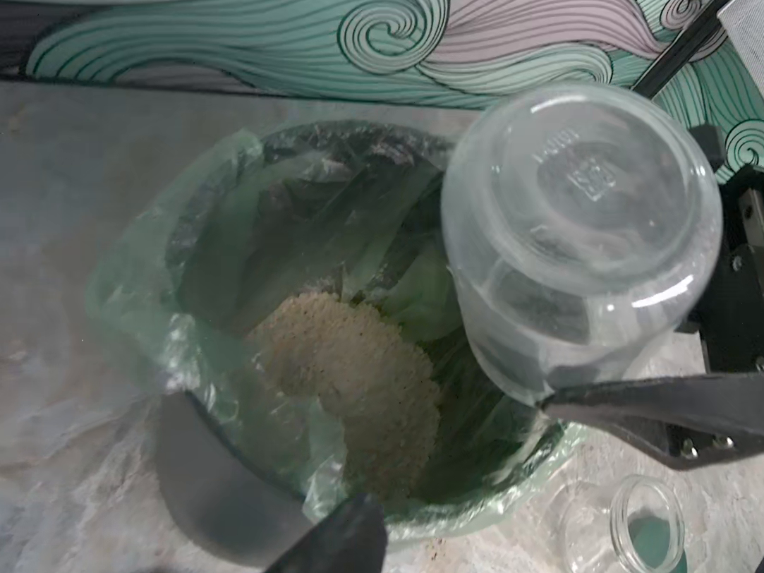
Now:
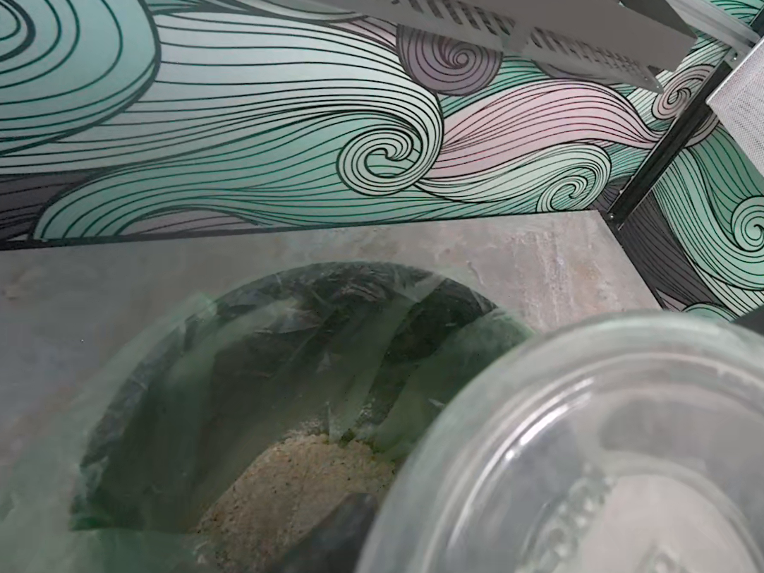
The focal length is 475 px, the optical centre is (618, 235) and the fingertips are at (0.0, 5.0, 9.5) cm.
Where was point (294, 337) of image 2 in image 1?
[328, 188]
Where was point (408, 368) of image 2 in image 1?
[423, 238]
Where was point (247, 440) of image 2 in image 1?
[278, 283]
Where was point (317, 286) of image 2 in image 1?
[352, 140]
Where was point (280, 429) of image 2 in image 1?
[299, 281]
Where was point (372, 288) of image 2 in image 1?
[400, 151]
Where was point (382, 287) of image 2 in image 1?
[410, 151]
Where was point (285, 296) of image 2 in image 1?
[322, 146]
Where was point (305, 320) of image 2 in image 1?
[339, 172]
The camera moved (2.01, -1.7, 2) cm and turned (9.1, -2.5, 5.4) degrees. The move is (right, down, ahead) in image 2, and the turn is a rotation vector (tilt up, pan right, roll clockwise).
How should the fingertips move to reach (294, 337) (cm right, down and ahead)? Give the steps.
Same point in image 1: (328, 188)
Lens distortion: small
Corrected for the turn = (328, 188) rotated by (-9.1, 2.5, -5.4) degrees = (356, 290)
Parallax in x = 356 - 294 = 62 px
Pixels from centre = 356 - 618 = -262 px
Depth = (focal length × move right - pixels from centre × move ahead) / parallax = (475 × 2.01 - (-262) × 2) / 62 = (954.75 - (-524)) / 62 = 1478.75 / 62 = 23.9 cm
Right of the camera ≈ -16.3 cm
Down from the camera ≈ 4.8 cm
Offset = (right, down, depth) - fingertips = (-16.3, 4.8, 23.9) - (0.0, 5.0, 9.5) = (-16.3, -0.2, 14.4) cm
If I closed now, would that point be between the fingertips? no
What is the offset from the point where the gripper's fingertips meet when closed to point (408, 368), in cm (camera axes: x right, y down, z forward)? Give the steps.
Same point in image 1: (423, 238)
Lens distortion: small
Corrected for the turn = (423, 238) rotated by (-9.1, 2.5, -5.4) degrees = (449, 331)
Parallax in x = 449 - 408 = 41 px
Pixels from centre = 449 - 618 = -169 px
Depth = (focal length × move right - pixels from centre × move ahead) / parallax = (475 × 2.01 - (-169) × 2) / 41 = (954.75 - (-338)) / 41 = 1292.75 / 41 = 31.5 cm
Right of the camera ≈ -13.9 cm
Down from the camera ≈ 8.2 cm
Offset = (right, down, depth) - fingertips = (-13.9, 8.2, 31.5) - (0.0, 5.0, 9.5) = (-13.9, 3.2, 22.0) cm
If I closed now, would that point be between the fingertips? no
